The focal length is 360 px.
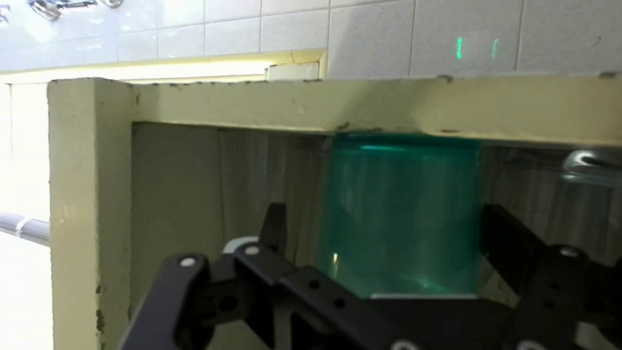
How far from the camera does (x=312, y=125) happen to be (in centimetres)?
15.2

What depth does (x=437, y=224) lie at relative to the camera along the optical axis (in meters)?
0.15

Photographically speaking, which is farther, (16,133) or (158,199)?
(16,133)

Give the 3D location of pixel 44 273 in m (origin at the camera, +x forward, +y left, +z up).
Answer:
(0.884, 0.667, -0.242)

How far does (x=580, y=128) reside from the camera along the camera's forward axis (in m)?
0.11

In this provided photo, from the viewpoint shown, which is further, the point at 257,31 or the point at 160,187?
the point at 257,31

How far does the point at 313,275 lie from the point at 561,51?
382 mm

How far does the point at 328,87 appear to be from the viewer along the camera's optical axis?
147 mm

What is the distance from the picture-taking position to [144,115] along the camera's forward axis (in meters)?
0.20

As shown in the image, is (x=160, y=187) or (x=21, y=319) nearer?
(x=160, y=187)

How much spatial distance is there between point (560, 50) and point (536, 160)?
0.15 meters

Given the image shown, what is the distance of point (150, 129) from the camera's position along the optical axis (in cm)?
22.1

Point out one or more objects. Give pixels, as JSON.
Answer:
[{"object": "glass", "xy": [590, 209]}]

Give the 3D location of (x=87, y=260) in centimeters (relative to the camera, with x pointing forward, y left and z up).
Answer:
(19.8, 12.5, -4.7)

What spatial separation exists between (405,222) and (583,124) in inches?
2.77

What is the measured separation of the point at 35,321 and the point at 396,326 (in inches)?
46.52

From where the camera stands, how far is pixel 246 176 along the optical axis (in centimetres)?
28.9

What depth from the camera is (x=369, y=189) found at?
15.5 centimetres
